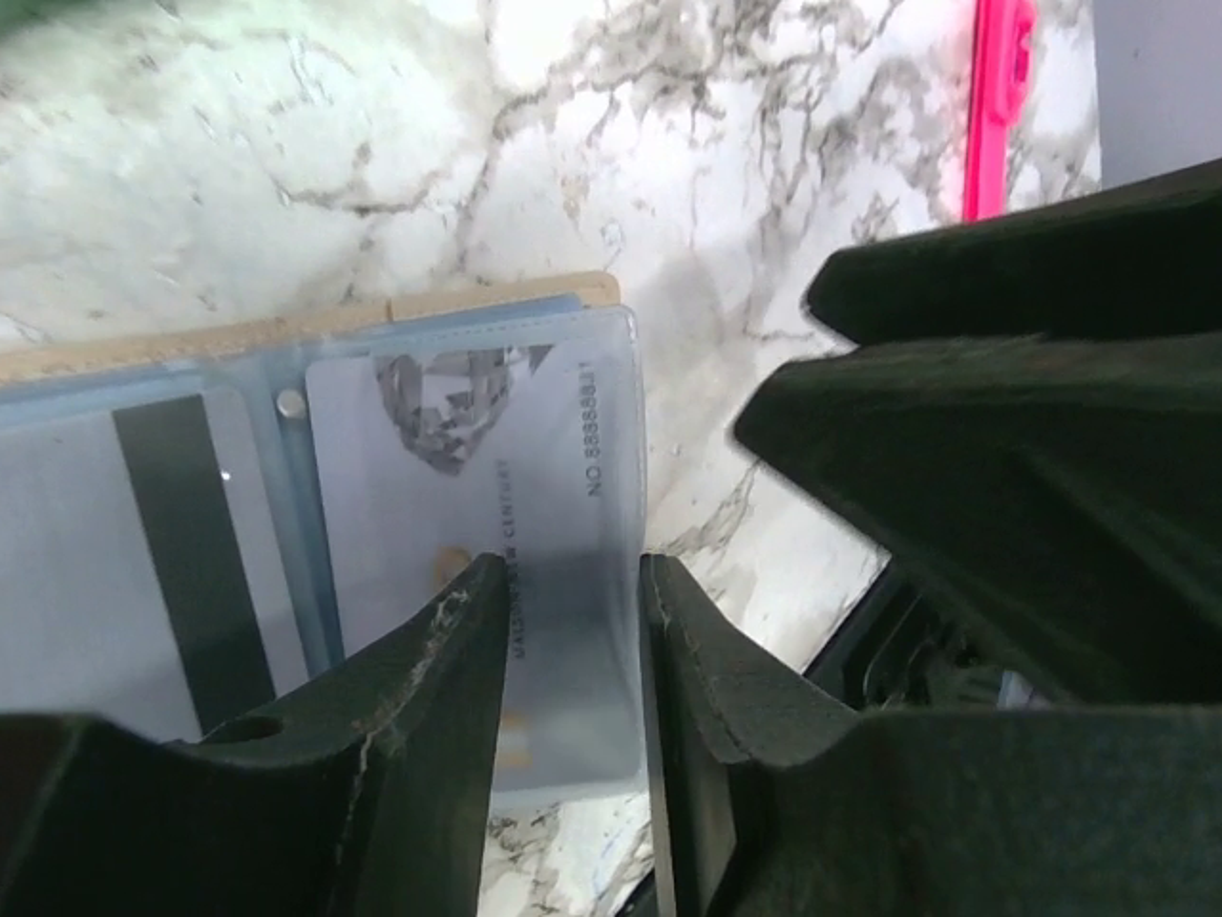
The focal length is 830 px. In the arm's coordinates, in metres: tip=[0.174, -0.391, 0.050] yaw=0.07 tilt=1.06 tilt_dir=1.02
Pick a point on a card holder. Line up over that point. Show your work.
Card holder: at (94, 539)
Where the gripper would land: (452, 546)
Offset right in the image ≈ -0.068 m
Offset up in the image ≈ 0.011 m
Image right, in the arm's axes = (cos(yaw), sin(yaw)) = (cos(0.07), sin(0.07)) = (0.998, 0.070)
Image up, in the arm's axes = (-sin(yaw), cos(yaw)) = (-0.070, 0.998)
Move = offset right * image right + offset up * image up = -0.068 * (0.998, 0.070) + 0.011 * (-0.070, 0.998) = (-0.069, 0.006) m
Target = tip + move = (0.174, -0.391) + (-0.069, 0.006) = (0.105, -0.385) m
Distance to move = sqrt((-0.069)^2 + 0.006^2) = 0.069 m
Lined up before moving (within 0.02 m)? 0.069 >= 0.02, so no
